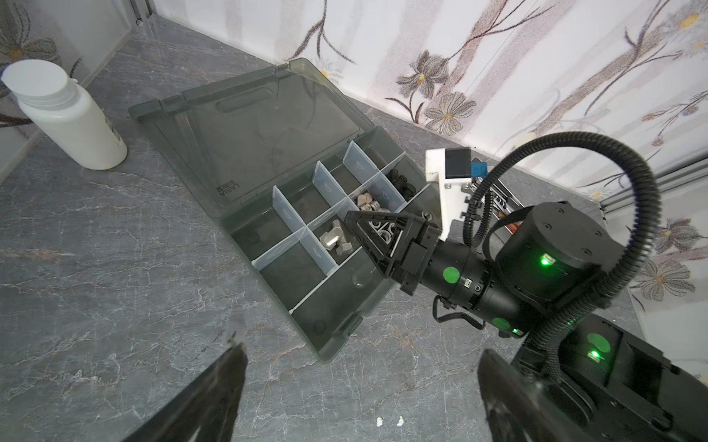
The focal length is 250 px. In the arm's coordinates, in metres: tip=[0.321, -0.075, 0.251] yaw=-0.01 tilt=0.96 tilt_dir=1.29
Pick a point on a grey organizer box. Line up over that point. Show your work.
Grey organizer box: at (274, 151)
Where the gripper would land: (284, 350)
Gap right in the picture: about -0.051 m
Gap up in the picture: about 0.265 m
Picture right, in the arm's axes = (cos(yaw), sin(yaw)) = (cos(-0.01), sin(-0.01)) = (1.000, -0.010)
Picture up, in the arm's axes = (-sin(yaw), cos(yaw)) = (0.010, 1.000)
Move = gap right * picture right + gap up * picture up = -0.051 * (1.000, -0.010) + 0.265 * (0.010, 1.000) = (-0.048, 0.266) m
New position = tip + move = (0.321, -0.075) + (-0.048, 0.266) = (0.273, 0.191) m
Distance to move = sqrt((-0.048)^2 + 0.266^2) = 0.270 m
Lined up before the move (within 0.02 m)? 0.270 >= 0.02, so no
